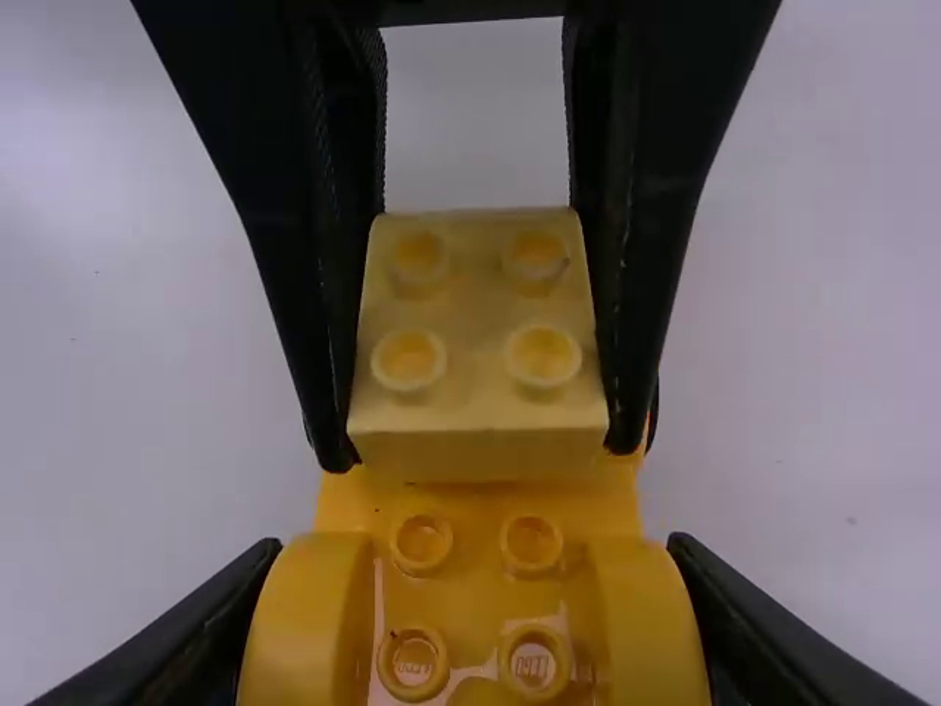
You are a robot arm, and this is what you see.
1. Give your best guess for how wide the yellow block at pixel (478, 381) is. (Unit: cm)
3.3 cm.
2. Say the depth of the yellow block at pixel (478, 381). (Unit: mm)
79 mm.
